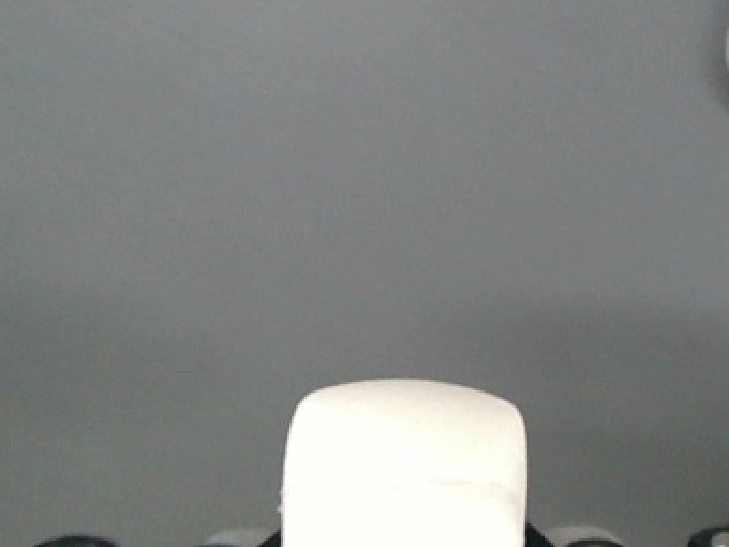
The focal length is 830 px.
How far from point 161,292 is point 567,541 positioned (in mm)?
317

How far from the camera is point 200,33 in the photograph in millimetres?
387

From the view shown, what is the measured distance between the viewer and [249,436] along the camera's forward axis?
42.9cm

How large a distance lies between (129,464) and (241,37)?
0.219 m

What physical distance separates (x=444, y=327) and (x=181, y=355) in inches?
5.11

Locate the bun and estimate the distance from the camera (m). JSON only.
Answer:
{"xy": [404, 541], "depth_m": 0.121}

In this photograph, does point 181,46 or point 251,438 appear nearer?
point 181,46

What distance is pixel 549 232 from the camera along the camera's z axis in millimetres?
384

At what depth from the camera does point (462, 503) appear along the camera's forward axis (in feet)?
0.393

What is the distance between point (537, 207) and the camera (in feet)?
1.254

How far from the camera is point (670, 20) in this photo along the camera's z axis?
354mm

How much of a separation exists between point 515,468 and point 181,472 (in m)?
0.341

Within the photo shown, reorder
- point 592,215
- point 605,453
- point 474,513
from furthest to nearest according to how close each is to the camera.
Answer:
1. point 605,453
2. point 592,215
3. point 474,513

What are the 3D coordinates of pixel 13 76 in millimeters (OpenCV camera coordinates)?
(-162, -93, 405)

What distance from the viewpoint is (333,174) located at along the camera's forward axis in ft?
1.289

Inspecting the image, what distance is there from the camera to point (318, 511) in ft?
0.404

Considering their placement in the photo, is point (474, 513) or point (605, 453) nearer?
point (474, 513)

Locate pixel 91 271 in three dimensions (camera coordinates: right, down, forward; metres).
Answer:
(-0.130, -0.002, 0.421)
